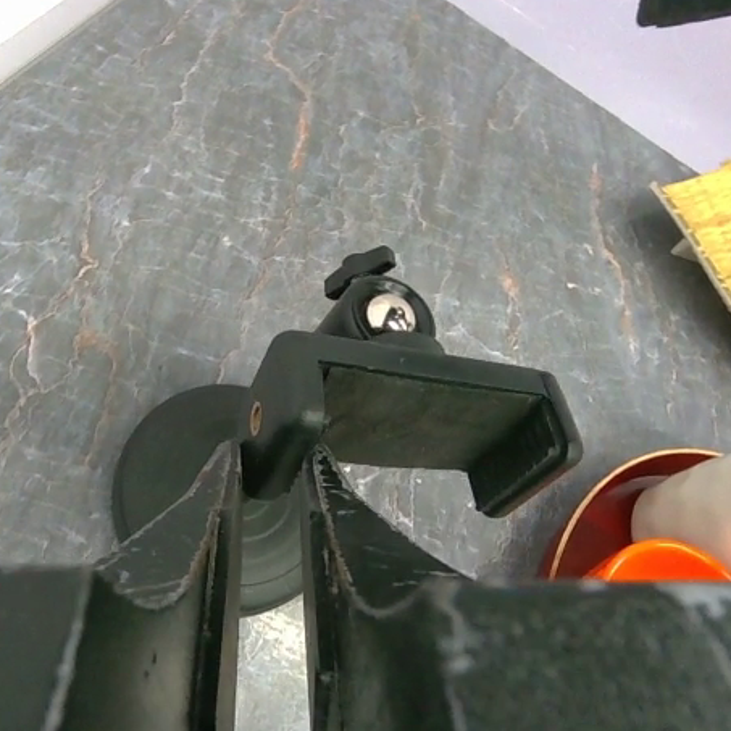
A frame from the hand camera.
Left or right: which way must the jaws travel to line up with the white cup?

right

Is the gripper going to be short of the white cup even after moving 0.05 m in the direction it points? Reply YES or NO.

YES

